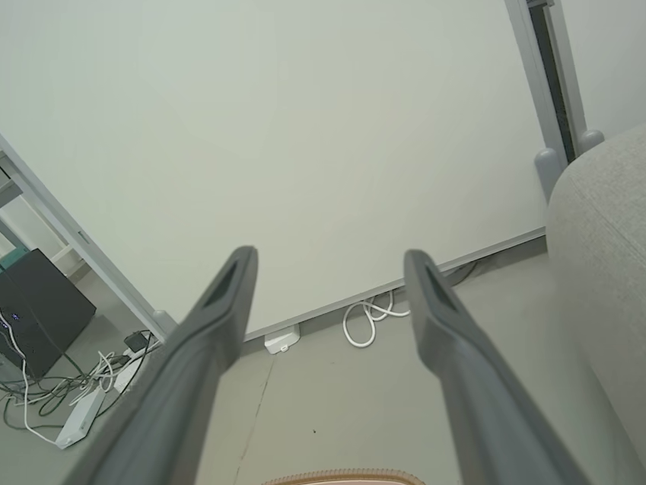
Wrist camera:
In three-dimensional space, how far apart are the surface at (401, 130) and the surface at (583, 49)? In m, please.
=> 0.324
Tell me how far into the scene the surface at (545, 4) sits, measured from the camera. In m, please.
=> 0.564
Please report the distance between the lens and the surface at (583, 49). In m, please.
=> 0.590
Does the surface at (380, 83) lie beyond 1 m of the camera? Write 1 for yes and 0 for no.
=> 0
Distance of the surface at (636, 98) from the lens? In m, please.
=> 0.619
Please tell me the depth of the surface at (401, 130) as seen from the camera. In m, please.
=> 0.692
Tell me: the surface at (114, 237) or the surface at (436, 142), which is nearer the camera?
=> surface at (436, 142)
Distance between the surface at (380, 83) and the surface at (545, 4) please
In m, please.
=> 0.284
